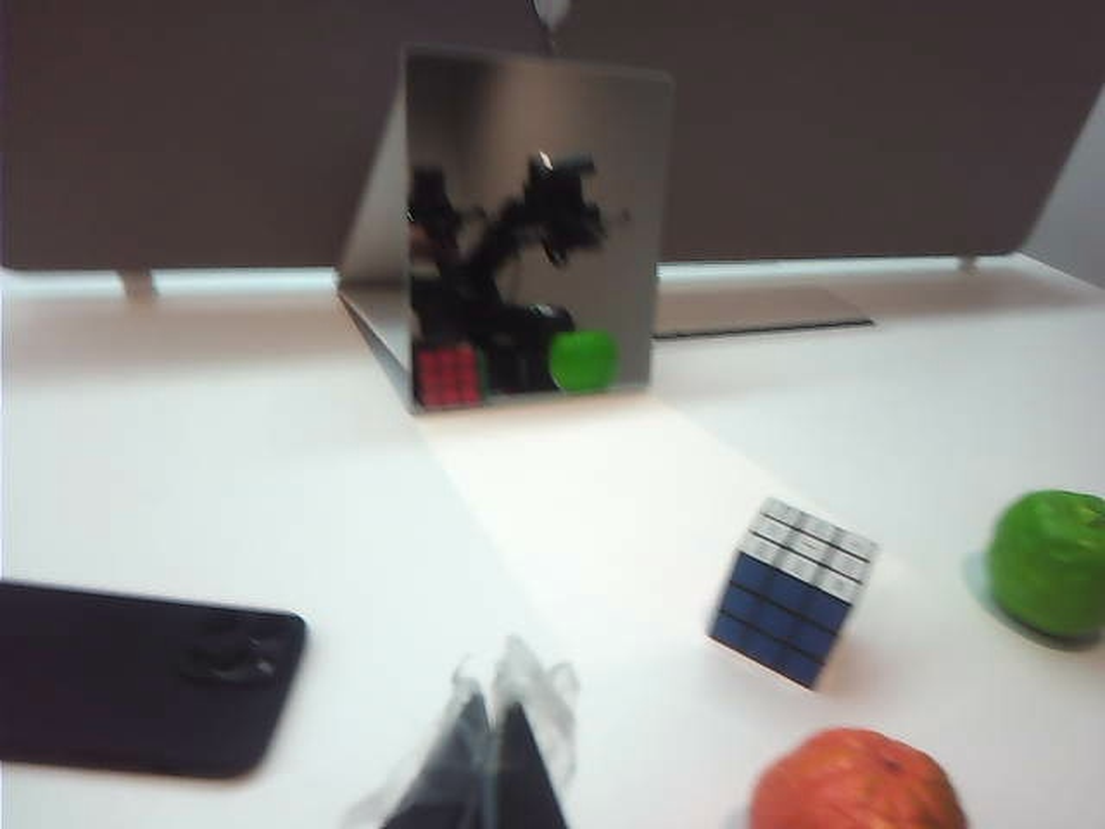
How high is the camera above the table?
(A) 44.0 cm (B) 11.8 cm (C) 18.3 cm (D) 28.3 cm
D

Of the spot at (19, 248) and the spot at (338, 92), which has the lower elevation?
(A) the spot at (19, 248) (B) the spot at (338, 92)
A

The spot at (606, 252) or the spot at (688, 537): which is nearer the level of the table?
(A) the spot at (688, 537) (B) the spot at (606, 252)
A

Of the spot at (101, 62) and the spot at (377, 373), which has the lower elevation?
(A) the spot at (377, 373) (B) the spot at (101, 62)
A

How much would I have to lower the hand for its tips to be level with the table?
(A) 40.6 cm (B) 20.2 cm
B

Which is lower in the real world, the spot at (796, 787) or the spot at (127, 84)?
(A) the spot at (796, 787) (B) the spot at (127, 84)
A

